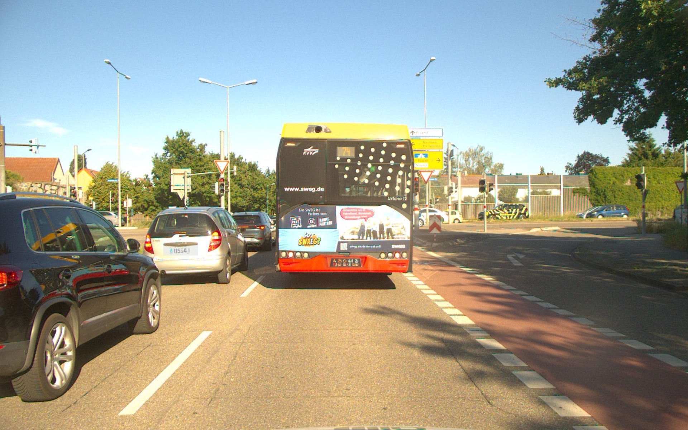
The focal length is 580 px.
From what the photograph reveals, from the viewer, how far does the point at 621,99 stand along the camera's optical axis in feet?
49.1

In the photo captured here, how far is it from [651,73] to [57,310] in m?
13.7

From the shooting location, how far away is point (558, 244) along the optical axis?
2469 cm

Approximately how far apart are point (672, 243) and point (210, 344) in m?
19.3

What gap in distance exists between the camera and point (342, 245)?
10.5 metres

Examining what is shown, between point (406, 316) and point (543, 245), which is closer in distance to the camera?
point (406, 316)

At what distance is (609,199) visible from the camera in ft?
219

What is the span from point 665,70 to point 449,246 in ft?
35.2

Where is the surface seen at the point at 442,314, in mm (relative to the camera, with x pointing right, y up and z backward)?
(1385, -1463, -8671)

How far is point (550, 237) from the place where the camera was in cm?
2951

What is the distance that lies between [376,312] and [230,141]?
78.4 ft

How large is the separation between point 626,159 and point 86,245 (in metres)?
77.8

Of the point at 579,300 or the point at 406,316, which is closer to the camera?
the point at 406,316

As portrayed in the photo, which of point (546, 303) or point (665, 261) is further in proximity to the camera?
point (665, 261)

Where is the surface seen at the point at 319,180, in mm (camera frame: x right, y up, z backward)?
(-546, 546, -10486)

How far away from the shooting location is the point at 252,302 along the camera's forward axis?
9.59 metres

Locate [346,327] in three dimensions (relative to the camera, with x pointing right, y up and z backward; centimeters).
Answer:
(-4, -146, -765)

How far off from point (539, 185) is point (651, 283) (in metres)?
57.3

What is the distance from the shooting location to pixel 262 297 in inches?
397

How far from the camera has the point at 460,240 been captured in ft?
87.6

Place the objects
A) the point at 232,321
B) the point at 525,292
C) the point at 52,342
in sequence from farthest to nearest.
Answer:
the point at 525,292, the point at 232,321, the point at 52,342

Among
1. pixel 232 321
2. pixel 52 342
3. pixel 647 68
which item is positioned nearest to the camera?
pixel 52 342

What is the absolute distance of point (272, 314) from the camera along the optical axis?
853 centimetres
